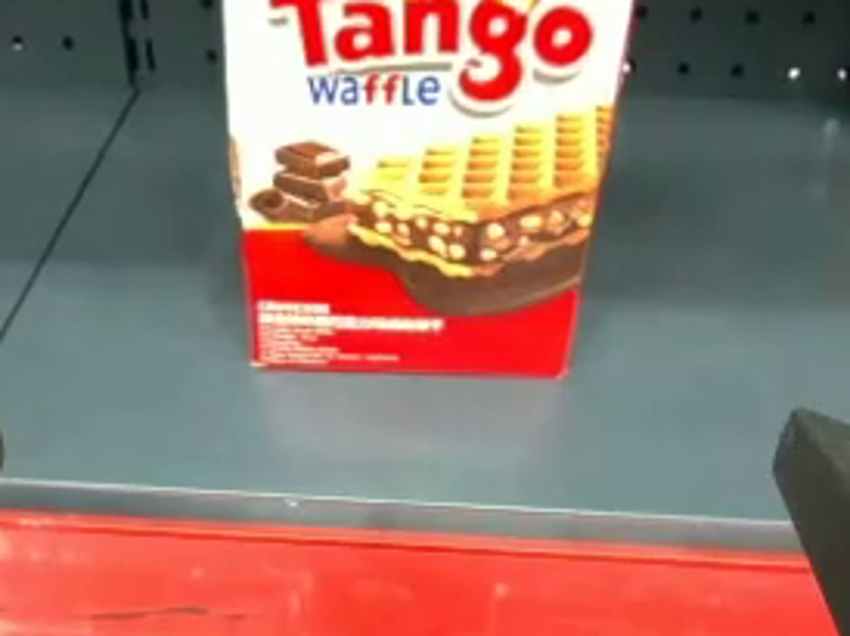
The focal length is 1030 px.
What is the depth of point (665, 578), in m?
0.258
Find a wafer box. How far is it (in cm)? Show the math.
Pixel: (420, 122)
Opposite edges: (231, 142), (612, 142)
Span in the image = 612 - 231 = 381 px
Actual span ≈ 9.5 cm
Distance = focal length × actual span / span in the image = 1030 × 9.5 / 381 = 25.7 cm
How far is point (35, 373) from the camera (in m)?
0.307
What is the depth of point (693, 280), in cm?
34.7
